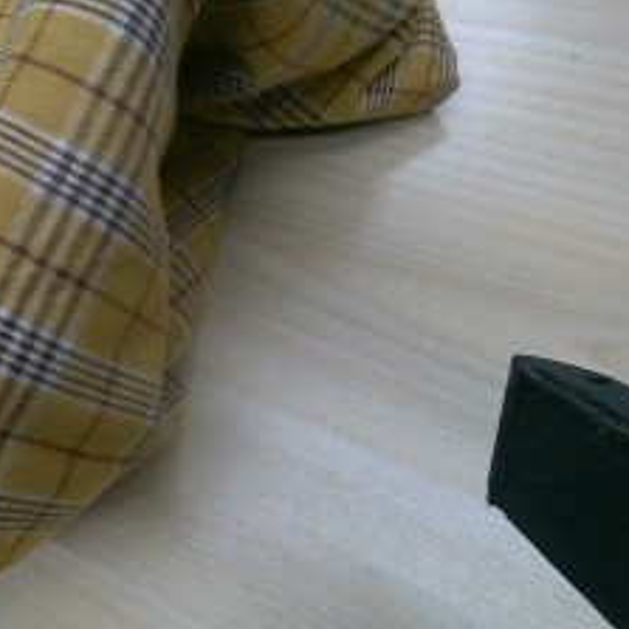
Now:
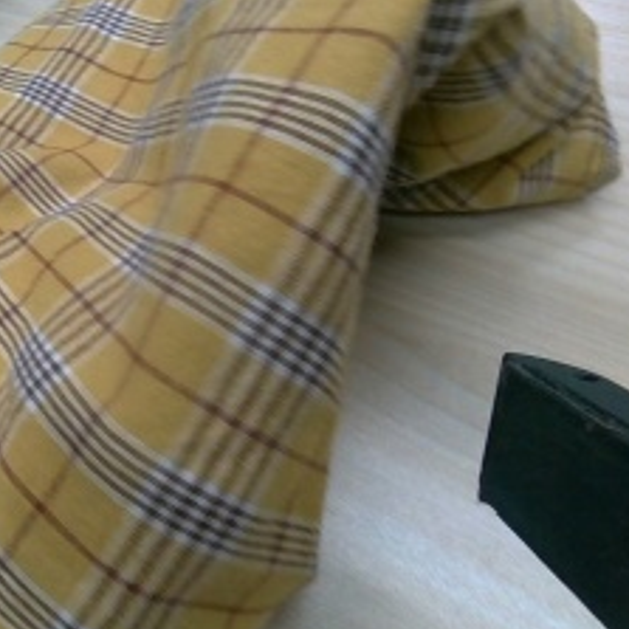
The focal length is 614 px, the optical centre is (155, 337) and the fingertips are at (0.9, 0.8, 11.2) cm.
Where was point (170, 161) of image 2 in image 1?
[3, 61]
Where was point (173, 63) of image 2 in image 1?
out of view
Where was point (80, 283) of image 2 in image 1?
out of view
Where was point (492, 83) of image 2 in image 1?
out of view
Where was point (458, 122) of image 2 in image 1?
[269, 19]
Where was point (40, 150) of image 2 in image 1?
out of view
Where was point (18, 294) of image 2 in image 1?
out of view
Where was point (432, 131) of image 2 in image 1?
[253, 31]
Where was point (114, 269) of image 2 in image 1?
out of view
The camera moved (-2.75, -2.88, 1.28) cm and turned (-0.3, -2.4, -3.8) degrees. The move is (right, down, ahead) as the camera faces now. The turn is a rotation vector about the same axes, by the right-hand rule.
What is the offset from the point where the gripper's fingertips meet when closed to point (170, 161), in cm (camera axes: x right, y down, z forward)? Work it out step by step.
In image 1: (3, 61)
Lens distortion: small
Corrected for the turn = (3, 61) rotated by (0.3, 2.4, 3.8) degrees = (48, 51)
Parallax in x = 48 - 170 = -122 px
Pixels from centre = 48 - 155 = -107 px
Depth = (focal length × move right - pixels from centre × move ahead) / parallax = (614 × (-2.75) - (-107) × 1.28) / (-122) = (-1688.5 - (-136.96)) / (-122) = -1551.54 / (-122) = 12.7 cm
Right of the camera = (x - centre x) × depth / focal length = (170 - 155) × 12.7 / 614 = 0.3 cm
Down from the camera = (y - centre y) × depth / focal length = (161 - 337) × 12.7 / 614 = -3.6 cm
From the fingertips = (right, down, depth) - fingertips = (0.3, -3.6, 12.7) - (0.9, 0.8, 11.2) = (-0.6, -4.4, 1.5) cm
Would the fingertips close on that exact spot? no
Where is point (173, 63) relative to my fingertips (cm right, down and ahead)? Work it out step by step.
In image 1: out of view, so can't triangulate
Depth ≈ 15.9 cm
Right of the camera = (x - centre x) × depth / focal length = (173 - 155) × 15.9 / 614 = 0.5 cm
Down from the camera = (y - centre y) × depth / focal length = (63 - 337) × 15.9 / 614 = -7.1 cm
From the fingertips = (right, down, depth) - fingertips = (0.5, -7.1, 15.9) - (0.9, 0.8, 11.2) = (-0.4, -7.9, 4.7) cm
Would the fingertips close on that exact spot? no
